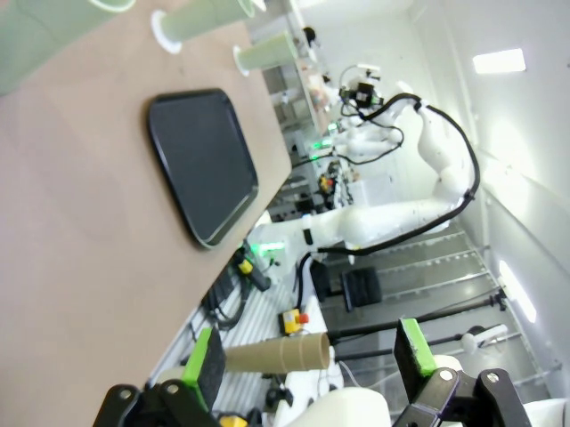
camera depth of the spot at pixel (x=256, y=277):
3.0 feet
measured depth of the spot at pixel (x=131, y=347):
1.0 feet
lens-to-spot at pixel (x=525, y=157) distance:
9.0 feet
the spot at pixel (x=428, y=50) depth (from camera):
14.3 feet
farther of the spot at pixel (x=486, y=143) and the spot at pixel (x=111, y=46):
the spot at pixel (x=486, y=143)
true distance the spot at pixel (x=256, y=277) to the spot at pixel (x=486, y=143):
12.9 feet
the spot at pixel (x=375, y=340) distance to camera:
11.7 feet
